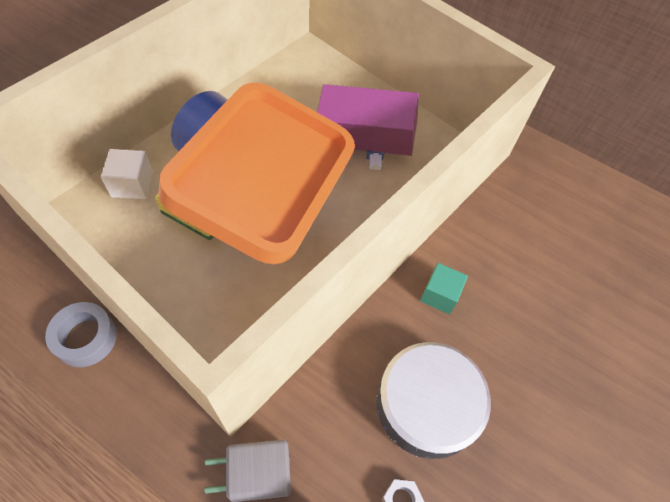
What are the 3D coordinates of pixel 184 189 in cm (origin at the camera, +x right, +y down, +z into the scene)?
(-10.6, -4.4, 37.6)

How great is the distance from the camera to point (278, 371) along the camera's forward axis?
15.65 inches

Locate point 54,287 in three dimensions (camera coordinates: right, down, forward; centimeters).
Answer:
(-24.7, 3.2, 46.8)

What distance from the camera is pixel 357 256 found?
366mm

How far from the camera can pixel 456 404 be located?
1.313 feet

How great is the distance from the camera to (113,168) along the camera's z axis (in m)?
0.49

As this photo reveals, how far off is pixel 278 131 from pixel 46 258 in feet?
0.80

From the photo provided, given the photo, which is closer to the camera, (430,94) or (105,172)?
(105,172)

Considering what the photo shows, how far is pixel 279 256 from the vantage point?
36.3 cm

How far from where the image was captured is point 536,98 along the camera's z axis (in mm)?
494

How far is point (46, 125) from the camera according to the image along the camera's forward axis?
1.485 ft

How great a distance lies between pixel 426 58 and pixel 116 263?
366 mm

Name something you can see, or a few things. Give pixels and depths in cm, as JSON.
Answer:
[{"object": "block", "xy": [373, 116], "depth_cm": 50.1}, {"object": "charger", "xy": [255, 471], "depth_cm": 37.9}, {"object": "can", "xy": [433, 401], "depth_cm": 40.1}]

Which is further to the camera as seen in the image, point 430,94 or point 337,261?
point 430,94

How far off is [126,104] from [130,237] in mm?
128

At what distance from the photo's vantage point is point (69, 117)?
46.6 centimetres

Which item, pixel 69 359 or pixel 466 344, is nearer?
pixel 69 359

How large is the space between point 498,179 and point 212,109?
0.30m
